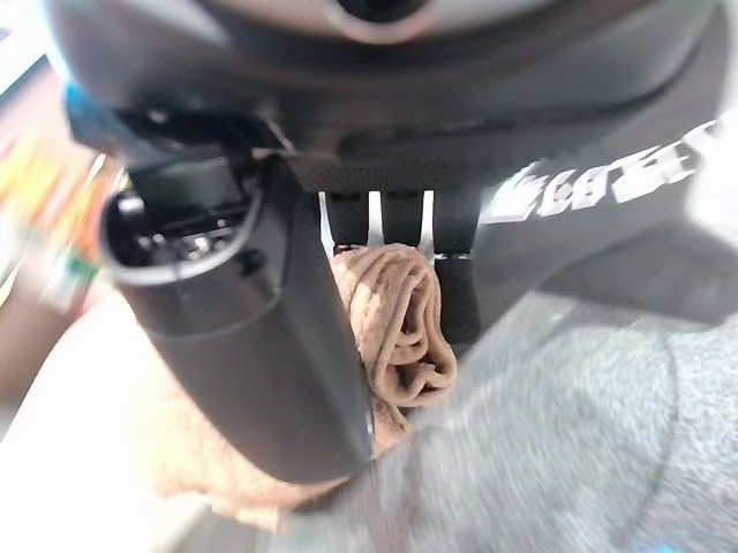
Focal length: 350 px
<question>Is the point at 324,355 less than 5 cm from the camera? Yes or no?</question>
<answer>no</answer>
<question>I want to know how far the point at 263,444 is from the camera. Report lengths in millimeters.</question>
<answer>About 82 mm from the camera.</answer>
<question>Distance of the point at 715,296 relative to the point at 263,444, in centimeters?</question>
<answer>I'd say 15.8 cm.</answer>
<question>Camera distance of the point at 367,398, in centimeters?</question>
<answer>Roughly 9.3 cm from the viewpoint.</answer>
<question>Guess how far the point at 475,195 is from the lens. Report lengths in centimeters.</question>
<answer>10.7 cm or so.</answer>
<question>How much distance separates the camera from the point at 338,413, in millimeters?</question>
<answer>Maybe 82 mm.</answer>
